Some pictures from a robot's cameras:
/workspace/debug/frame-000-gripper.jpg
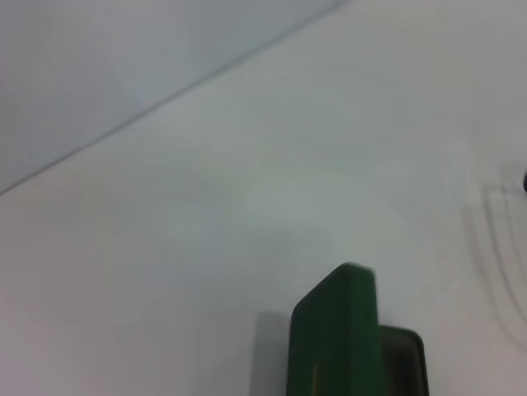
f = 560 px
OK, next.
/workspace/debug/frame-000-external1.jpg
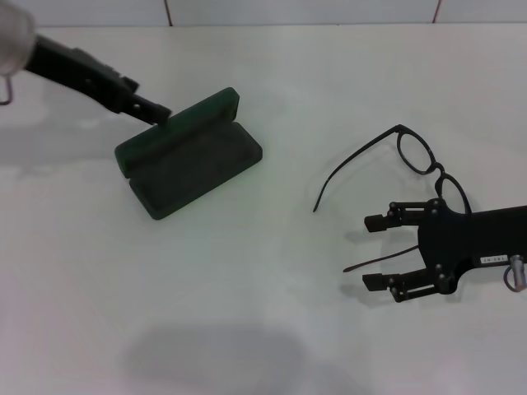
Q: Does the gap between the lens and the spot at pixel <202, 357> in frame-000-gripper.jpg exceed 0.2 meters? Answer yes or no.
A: yes
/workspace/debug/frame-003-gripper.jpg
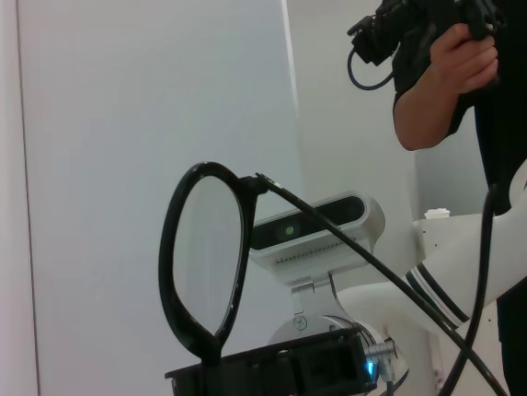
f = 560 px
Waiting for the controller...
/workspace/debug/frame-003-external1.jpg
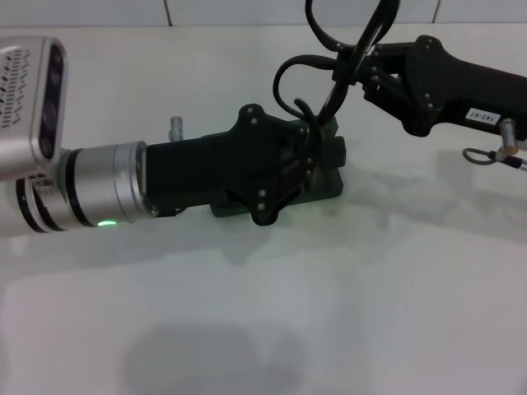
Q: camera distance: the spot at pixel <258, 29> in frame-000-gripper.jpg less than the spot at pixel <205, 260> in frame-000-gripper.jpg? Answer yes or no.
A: no
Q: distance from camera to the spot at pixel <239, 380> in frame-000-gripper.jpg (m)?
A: 0.315 meters
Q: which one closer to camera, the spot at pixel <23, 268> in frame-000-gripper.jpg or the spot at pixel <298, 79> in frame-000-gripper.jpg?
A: the spot at pixel <23, 268> in frame-000-gripper.jpg
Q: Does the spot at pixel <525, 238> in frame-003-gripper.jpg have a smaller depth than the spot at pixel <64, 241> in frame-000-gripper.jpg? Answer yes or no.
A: no
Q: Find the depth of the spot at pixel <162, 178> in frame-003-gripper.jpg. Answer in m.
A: 0.799 meters
